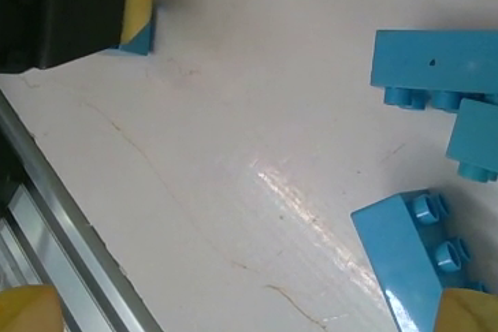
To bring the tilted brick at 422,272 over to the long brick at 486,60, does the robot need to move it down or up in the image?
up

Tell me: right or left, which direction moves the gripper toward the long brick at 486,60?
right

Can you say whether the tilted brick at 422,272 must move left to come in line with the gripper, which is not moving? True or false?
True

